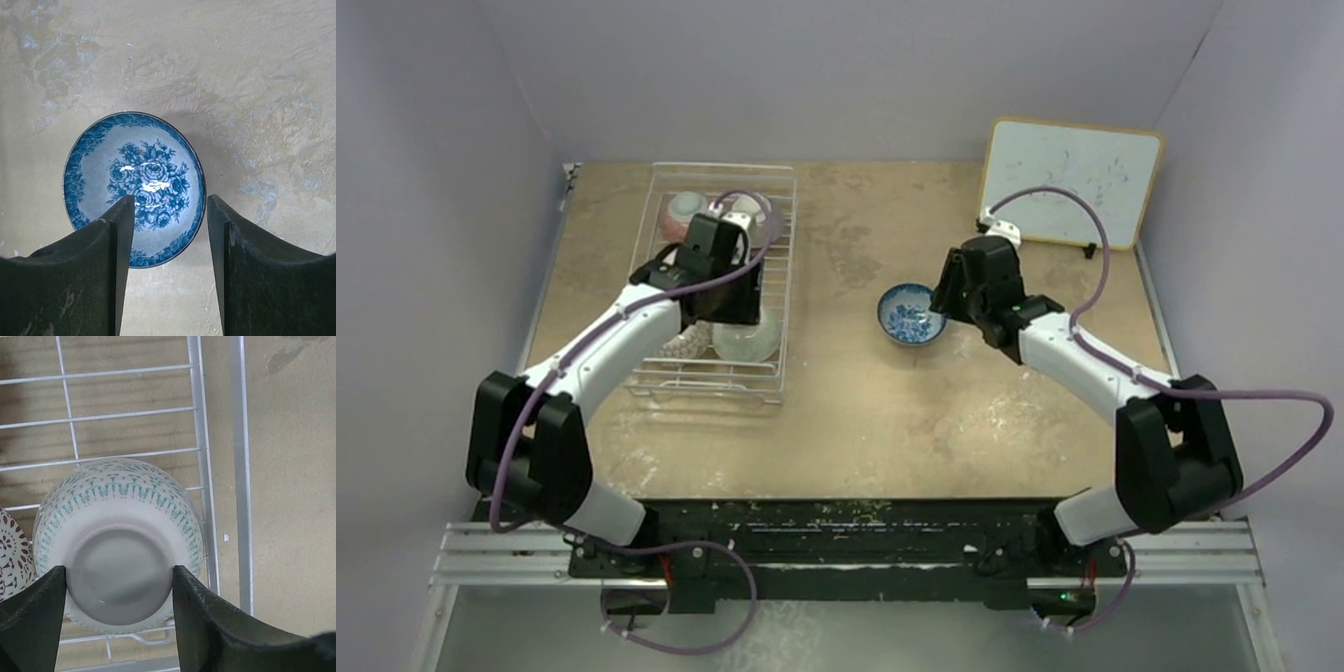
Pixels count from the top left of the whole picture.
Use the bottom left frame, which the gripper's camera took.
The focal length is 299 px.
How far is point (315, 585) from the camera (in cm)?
28.7
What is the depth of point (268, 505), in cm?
26.5
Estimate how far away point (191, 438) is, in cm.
24.6
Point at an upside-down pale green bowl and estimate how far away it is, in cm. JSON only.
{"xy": [118, 512], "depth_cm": 15.0}
